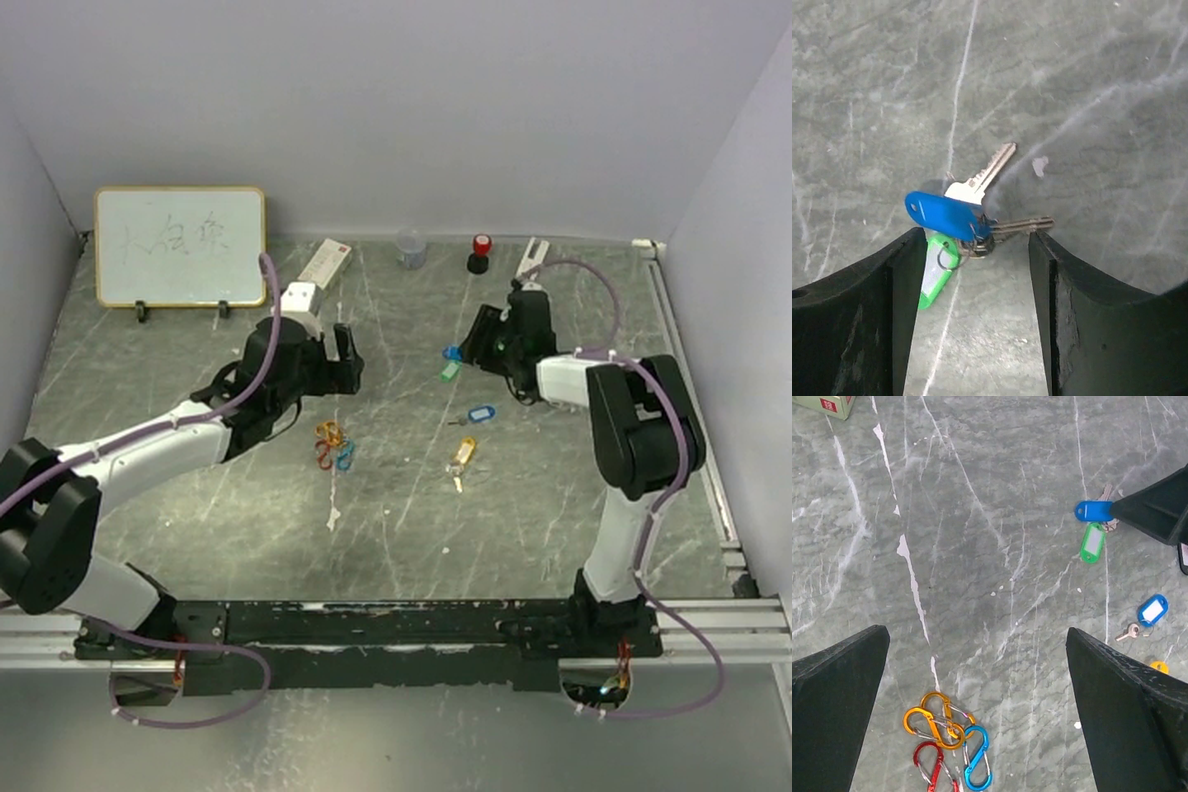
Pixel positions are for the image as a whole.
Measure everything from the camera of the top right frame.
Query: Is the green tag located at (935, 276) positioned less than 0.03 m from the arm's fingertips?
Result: no
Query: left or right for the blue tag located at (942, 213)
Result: left
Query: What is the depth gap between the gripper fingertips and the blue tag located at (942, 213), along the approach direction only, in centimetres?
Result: 1.3 cm
